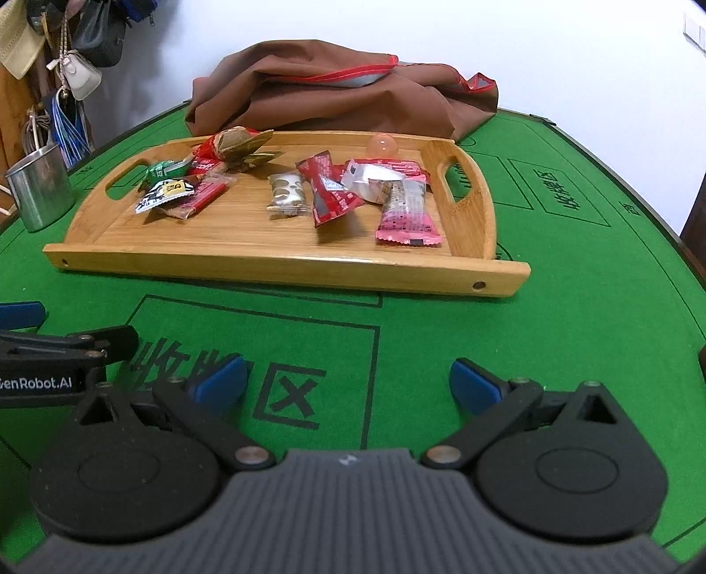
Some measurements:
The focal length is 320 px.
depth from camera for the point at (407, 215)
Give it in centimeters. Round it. roughly 22 cm
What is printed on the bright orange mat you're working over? The mat is actually green, and it has black lines and Chinese characters printed on it.
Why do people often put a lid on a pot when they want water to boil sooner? A lid traps heat and steam, so the water heats up faster.
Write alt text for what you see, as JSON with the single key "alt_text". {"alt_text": "A wooden tray of small wrapped snacks on a green printed mat, with a brown cloth heaped behind it and a black gripper in the foreground."}
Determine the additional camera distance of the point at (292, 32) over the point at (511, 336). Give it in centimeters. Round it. roughly 48 cm
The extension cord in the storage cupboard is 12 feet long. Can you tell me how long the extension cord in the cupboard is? The extension cord in the cupboard is 12 feet long.
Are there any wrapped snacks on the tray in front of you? Yes, there are several.
